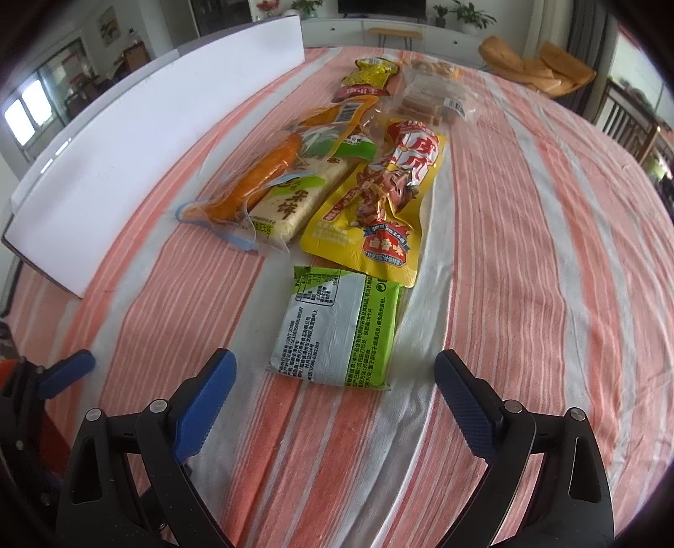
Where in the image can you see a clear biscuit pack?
[429,100]

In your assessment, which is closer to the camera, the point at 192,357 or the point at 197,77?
the point at 192,357

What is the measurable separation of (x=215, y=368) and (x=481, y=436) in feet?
0.33

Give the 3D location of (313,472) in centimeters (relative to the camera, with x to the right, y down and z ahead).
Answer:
(-0.9, 8.7, 9.4)

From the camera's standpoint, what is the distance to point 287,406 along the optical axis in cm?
10.9

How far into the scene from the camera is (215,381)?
0.288ft

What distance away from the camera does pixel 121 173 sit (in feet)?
0.51

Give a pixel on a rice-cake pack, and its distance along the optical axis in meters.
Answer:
(294, 198), 0.147 meters

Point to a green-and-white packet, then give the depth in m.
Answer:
[337, 329], 0.113 m

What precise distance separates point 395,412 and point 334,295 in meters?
0.06

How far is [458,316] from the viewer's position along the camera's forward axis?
124 mm

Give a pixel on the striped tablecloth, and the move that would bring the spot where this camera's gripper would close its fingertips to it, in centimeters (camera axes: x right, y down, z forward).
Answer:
[526, 261], offset (12.4, -4.8, 0.6)

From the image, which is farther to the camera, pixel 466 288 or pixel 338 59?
pixel 338 59

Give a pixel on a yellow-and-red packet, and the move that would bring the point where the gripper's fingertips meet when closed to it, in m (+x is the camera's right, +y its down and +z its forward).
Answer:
(379, 190), offset (0.024, -0.085, 0.006)

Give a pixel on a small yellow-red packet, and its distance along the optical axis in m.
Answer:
(367, 80), 0.245 m

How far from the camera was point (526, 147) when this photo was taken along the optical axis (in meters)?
0.20

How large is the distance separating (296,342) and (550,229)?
0.653 ft

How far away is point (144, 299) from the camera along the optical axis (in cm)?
14.2

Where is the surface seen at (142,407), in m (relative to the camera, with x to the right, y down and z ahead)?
(-0.113, 0.076, 0.108)

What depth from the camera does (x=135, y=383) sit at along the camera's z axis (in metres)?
0.12

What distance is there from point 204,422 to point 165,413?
1.6cm

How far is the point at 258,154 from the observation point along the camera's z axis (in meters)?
0.20

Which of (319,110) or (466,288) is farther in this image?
(319,110)
